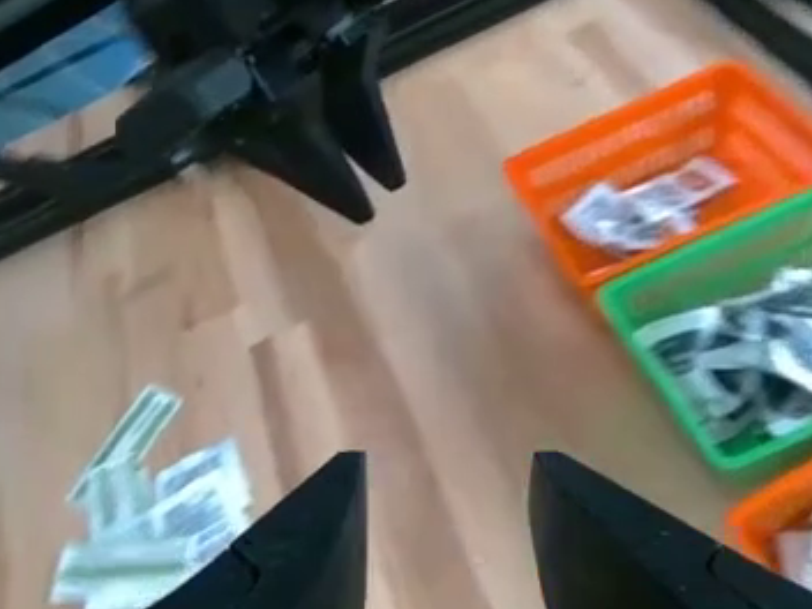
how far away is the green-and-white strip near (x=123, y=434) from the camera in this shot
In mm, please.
492 millimeters
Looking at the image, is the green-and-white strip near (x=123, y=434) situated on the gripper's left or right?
left
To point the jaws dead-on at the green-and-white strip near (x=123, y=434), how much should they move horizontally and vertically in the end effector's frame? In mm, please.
left: 185 millimeters and down: 169 millimeters
